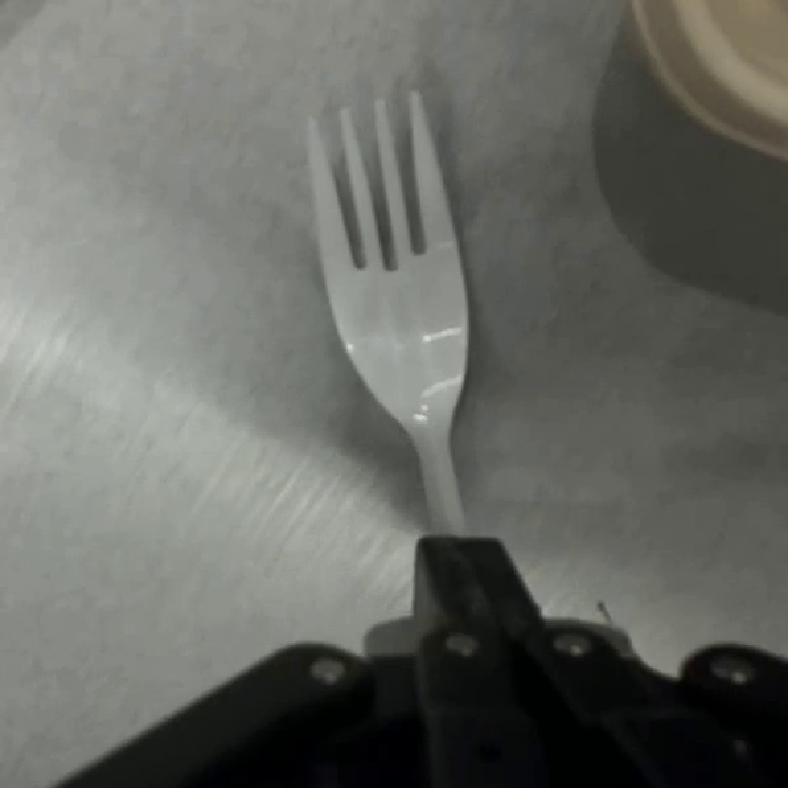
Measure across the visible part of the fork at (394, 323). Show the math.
True span ≈ 2.3 cm
Endpoints: (340, 336), (466, 306)
Span in pixels = √((466 − 340)² + (336 − 306)²) = 130 px
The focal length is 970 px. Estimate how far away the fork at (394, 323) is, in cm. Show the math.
Depth = focal length × true span / span in pixels = 970 × 2.3 / 130 = 17.2 cm
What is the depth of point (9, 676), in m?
0.204
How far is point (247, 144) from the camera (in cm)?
16.3
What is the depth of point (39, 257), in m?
0.171
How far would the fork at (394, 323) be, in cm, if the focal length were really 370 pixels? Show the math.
Depth = focal length × true span / span in pixels = 370 × 2.3 / 130 = 6.5 cm
